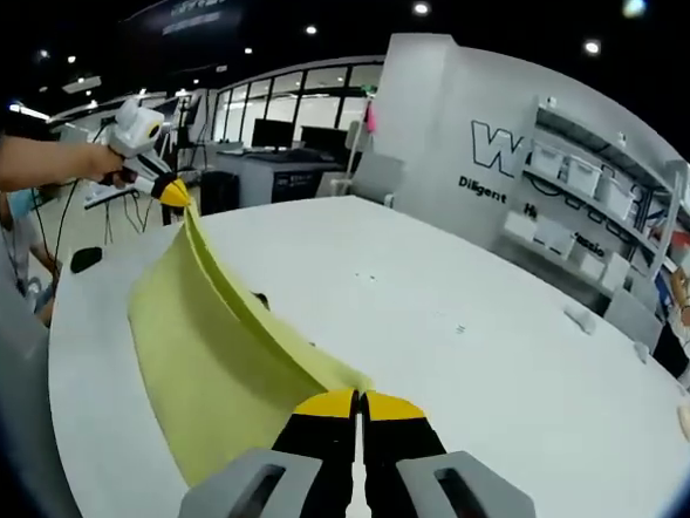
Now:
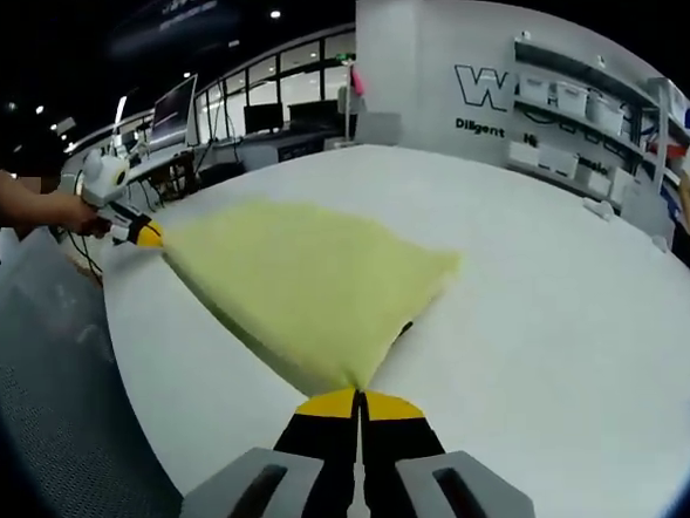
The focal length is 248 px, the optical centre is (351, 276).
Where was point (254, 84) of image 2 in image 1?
[277, 95]
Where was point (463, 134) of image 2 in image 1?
[464, 193]
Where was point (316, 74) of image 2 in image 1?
[337, 100]
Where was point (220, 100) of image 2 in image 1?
[242, 101]
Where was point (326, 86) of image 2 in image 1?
[343, 113]
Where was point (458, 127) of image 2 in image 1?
[461, 185]
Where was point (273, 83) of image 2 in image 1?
[295, 98]
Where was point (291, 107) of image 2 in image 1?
[303, 127]
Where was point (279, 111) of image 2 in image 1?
[290, 131]
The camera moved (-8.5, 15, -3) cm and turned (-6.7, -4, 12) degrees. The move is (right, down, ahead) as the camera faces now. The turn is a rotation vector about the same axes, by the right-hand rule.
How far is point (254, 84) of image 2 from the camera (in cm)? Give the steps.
Match in image 1: (277, 95)
Lens distortion: too large to triangulate
Depth ~ 354.9 cm
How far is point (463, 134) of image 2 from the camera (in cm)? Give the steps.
Match in image 1: (464, 193)
Lens distortion: too large to triangulate
Depth ~ 209.1 cm
